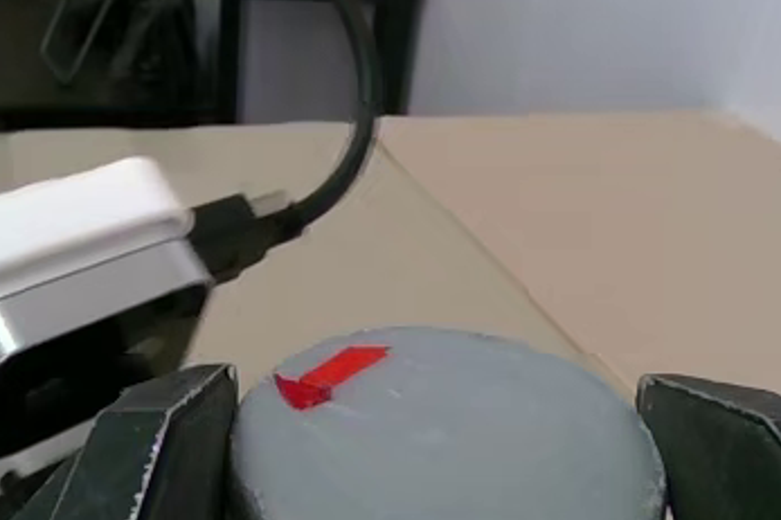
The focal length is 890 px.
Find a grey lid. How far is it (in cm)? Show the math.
Position in the image: (462, 509)
Endpoints: (235, 484), (661, 511)
Size in pixels = sqrt((661 - 235)^2 + (511 - 484)^2) = 427 px
True size: about 4.3 cm
Depth = focal length * true size / size in pixels = 890 * 4.3 / 427 = 9.0 cm
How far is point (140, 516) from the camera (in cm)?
6.7
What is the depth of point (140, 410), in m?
0.083
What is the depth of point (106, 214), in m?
0.145
